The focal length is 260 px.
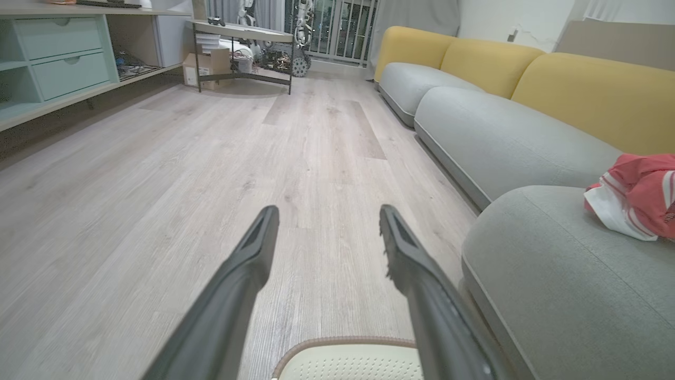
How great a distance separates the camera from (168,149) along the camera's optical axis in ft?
3.852

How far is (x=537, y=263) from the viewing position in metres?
0.472

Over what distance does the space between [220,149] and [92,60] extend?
2.373ft

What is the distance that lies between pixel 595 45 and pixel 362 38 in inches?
111.57

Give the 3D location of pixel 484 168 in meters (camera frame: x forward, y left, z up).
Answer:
(1.022, -0.597, 0.054)

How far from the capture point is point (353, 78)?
142.13 inches

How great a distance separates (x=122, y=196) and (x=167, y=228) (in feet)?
0.845

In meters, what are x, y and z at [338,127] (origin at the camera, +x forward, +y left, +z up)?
(1.765, -0.025, 0.366)

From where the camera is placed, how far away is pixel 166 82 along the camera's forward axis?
209.6 centimetres

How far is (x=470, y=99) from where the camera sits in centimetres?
136.0

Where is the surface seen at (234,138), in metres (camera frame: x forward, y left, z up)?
(1.377, 0.538, 0.233)

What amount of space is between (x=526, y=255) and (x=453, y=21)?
3658mm

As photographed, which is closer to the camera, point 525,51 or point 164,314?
point 164,314

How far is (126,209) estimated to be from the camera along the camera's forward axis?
0.810m

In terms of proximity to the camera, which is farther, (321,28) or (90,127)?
(321,28)

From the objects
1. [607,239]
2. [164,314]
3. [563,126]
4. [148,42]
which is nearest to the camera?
[607,239]

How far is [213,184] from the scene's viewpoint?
996mm

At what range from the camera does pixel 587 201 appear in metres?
0.495

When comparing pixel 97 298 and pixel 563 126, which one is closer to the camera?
pixel 97 298

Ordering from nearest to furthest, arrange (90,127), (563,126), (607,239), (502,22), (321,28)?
(607,239)
(563,126)
(90,127)
(502,22)
(321,28)

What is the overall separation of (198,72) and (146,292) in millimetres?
1795

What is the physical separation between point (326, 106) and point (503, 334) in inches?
77.42

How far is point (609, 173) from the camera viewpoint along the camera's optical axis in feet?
1.428
